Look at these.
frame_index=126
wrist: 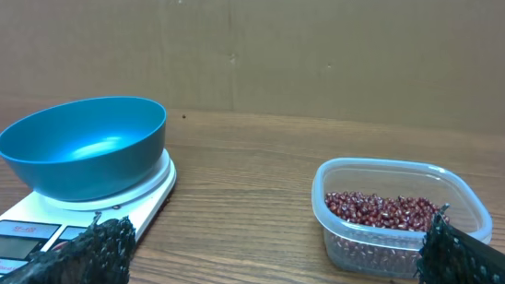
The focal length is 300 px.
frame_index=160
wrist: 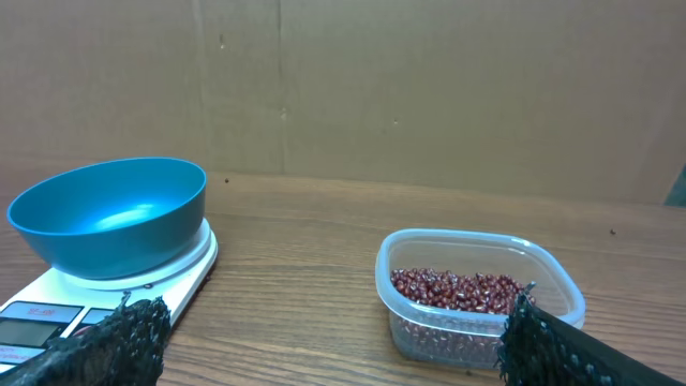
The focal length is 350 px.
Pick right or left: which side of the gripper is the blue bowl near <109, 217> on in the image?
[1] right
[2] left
2
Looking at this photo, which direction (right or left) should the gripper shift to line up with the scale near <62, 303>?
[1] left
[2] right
1
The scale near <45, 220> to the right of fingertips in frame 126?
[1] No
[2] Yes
1
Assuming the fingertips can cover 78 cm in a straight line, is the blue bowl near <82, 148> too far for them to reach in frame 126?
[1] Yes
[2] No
2
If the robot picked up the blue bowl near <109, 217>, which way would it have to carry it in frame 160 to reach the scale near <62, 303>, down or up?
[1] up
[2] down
2
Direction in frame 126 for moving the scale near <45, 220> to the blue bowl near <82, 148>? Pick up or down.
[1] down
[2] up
2
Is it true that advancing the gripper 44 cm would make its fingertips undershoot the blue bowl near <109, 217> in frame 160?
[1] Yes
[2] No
2
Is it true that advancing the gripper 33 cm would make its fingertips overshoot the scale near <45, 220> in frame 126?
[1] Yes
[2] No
1
